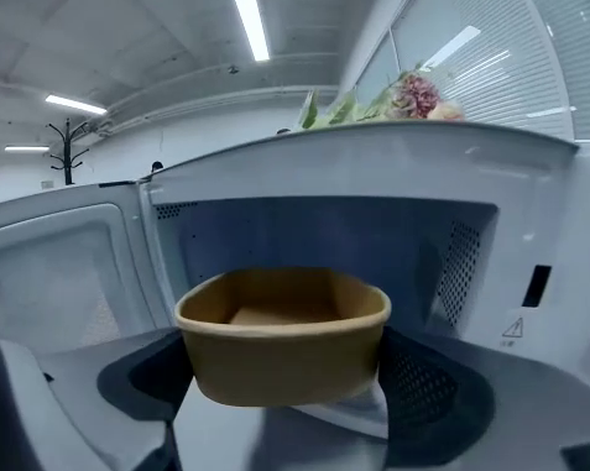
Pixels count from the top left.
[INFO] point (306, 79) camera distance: 127.8 inches.
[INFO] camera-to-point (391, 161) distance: 3.3 inches.
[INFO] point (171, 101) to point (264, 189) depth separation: 123.3 inches.
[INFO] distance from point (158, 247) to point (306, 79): 175.2 inches.
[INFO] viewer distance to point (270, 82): 128.1 inches.
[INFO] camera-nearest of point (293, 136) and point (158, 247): Point (293, 136).
